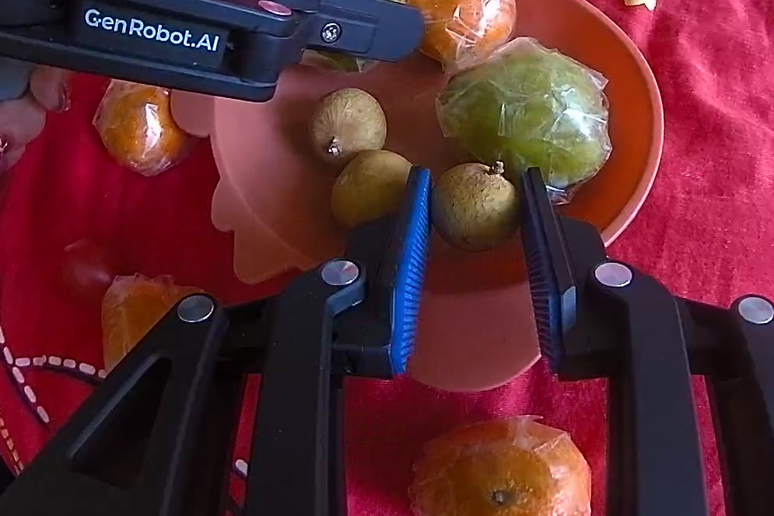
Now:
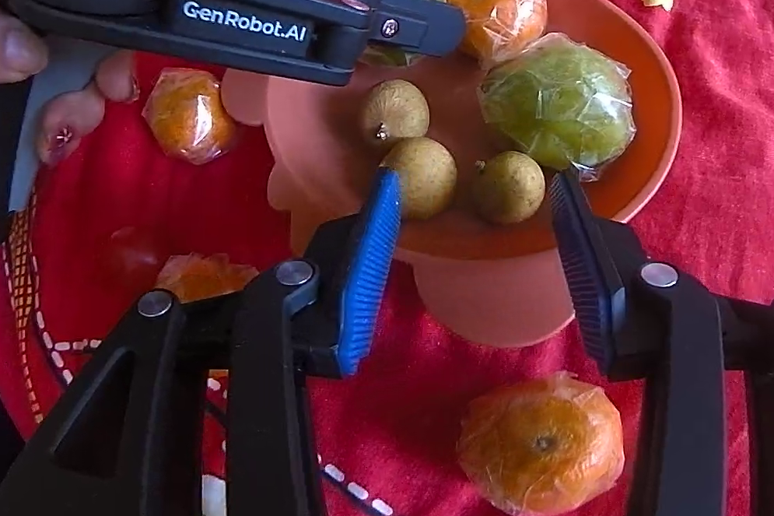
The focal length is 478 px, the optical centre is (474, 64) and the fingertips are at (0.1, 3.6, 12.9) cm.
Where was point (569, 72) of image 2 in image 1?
[536, 84]
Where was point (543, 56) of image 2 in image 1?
[508, 64]
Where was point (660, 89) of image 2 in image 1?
[640, 100]
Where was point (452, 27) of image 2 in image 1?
[407, 30]
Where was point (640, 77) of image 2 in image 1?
[618, 87]
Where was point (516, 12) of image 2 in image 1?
[482, 12]
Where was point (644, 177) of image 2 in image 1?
[621, 200]
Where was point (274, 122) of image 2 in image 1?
[221, 134]
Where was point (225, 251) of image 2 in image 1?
[170, 272]
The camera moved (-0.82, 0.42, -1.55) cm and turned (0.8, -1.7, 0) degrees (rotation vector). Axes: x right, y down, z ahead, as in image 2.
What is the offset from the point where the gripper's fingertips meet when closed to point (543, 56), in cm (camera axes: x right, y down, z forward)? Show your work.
Same point in image 1: (508, 64)
Lens distortion: small
Corrected for the turn = (508, 64) rotated by (-0.8, 1.7, 0) degrees = (522, 71)
Parallax in x = 522 - 543 = -21 px
Pixels from centre = 522 - 474 = 48 px
Depth = (focal length * move right - pixels from centre * move ahead) / parallax = (478 * (-0.82) - 48 * (-1.55)) / (-21) = (-391.96 - (-74.4)) / (-21) = -317.56 / (-21) = 15.1 cm
Right of the camera = (x - centre x) * depth / focal length = (543 - 474) * 15.1 / 478 = 2.2 cm
Down from the camera = (y - centre y) * depth / focal length = (56 - 64) * 15.1 / 478 = -0.3 cm
Offset = (right, down, depth) - fingertips = (2.2, -0.3, 15.1) - (0.1, 3.6, 12.9) = (2.1, -3.9, 2.2) cm
Between the fingers? no
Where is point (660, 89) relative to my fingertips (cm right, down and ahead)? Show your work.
Same point in image 1: (640, 100)
Lens distortion: small
Corrected for the turn = (640, 100) rotated by (-0.8, 1.7, 0) degrees = (656, 107)
Parallax in y = 107 - 89 = 18 px
Pixels from centre = 107 - 64 = 43 px
Depth = (focal length * move down - pixels from centre * move ahead) / parallax = (478 * 0.42 - 43 * (-1.55)) / 18 = (200.76 - (-66.65)) / 18 = 267.41 / 18 = 14.9 cm
Right of the camera ≈ 6.1 cm
Down from the camera ≈ 0.8 cm
Offset = (right, down, depth) - fingertips = (6.1, 0.8, 14.9) - (0.1, 3.6, 12.9) = (6.0, -2.8, 2.0) cm
Between the fingers? no
